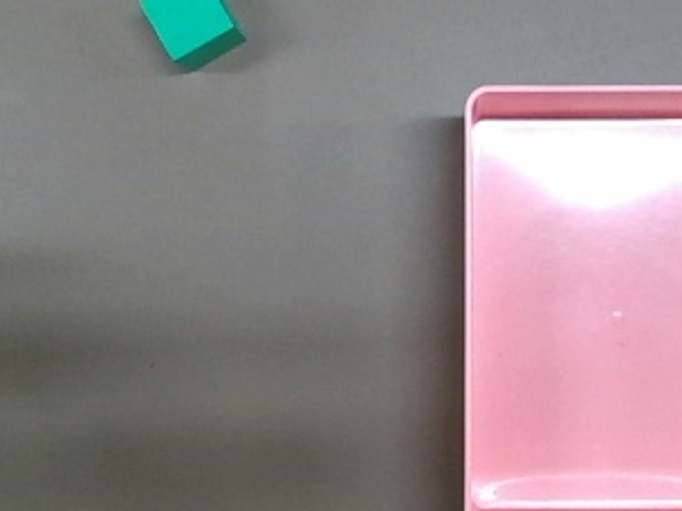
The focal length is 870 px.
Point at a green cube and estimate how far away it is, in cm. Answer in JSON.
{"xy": [189, 14], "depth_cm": 58.8}
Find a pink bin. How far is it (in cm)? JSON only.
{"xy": [656, 227], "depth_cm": 64.8}
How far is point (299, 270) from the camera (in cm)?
66.0
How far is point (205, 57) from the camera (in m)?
0.624
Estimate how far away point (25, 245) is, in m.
0.663
